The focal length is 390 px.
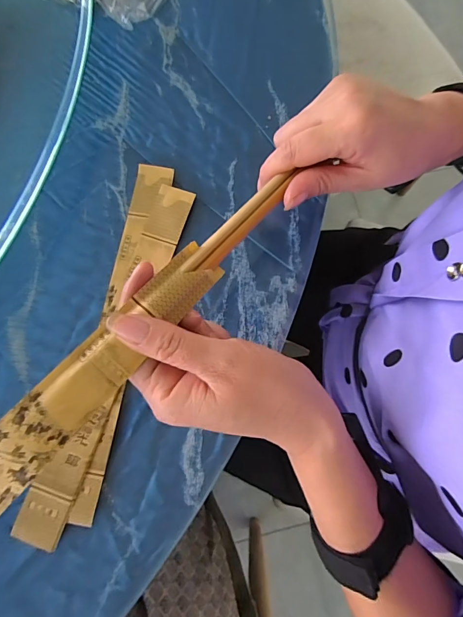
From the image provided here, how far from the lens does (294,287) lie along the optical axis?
31.1 centimetres

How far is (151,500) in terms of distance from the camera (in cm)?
29.5

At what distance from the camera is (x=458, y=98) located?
0.840ft

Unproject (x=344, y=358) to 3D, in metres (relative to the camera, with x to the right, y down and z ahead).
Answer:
(0.120, 0.048, 0.416)

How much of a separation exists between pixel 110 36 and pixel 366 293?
14.31 inches

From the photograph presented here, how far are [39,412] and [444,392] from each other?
0.674 feet

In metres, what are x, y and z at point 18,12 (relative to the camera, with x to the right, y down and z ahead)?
(-0.206, -0.289, 0.354)

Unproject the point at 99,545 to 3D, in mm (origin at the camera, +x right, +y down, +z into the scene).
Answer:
(-86, 152, 289)

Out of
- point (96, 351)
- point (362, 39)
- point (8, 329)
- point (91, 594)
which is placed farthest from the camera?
point (362, 39)

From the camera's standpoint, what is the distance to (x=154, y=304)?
212mm

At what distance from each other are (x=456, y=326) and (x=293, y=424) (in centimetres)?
10.8

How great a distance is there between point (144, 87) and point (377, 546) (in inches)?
15.42

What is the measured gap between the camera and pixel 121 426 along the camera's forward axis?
30.0 centimetres

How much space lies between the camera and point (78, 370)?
0.660 feet

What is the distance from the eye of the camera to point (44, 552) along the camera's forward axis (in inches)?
11.41

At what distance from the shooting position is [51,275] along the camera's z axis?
320 mm

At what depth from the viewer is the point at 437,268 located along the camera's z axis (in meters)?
0.252

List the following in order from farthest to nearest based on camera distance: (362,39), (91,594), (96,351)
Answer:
(362,39)
(91,594)
(96,351)

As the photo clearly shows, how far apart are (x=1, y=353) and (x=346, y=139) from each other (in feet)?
0.953

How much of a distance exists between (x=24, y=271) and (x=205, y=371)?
0.204m

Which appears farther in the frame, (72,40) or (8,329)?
(72,40)

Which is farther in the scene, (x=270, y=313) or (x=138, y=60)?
(x=138, y=60)

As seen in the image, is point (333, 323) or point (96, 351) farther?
point (333, 323)
